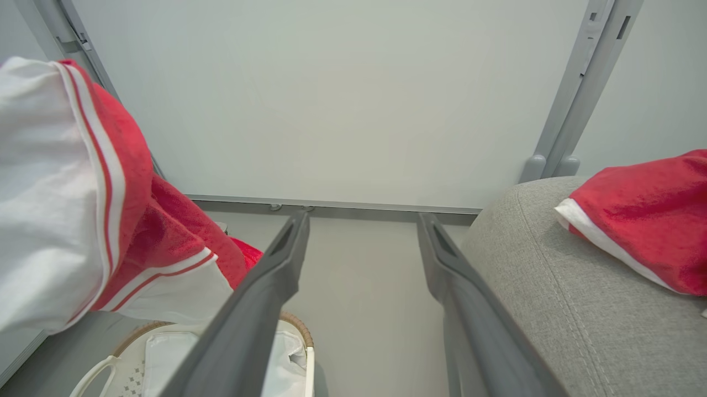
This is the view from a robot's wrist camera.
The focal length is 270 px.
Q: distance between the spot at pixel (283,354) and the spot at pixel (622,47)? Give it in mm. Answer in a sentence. The distance of the spot at pixel (283,354) from the spot at pixel (622,47) is about 749 mm.
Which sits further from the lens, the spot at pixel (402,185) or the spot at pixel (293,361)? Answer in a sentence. Between the spot at pixel (293,361) and the spot at pixel (402,185), the object deeper in the scene is the spot at pixel (402,185).
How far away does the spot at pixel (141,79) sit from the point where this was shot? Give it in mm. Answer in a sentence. The spot at pixel (141,79) has a depth from the camera of 585 mm.
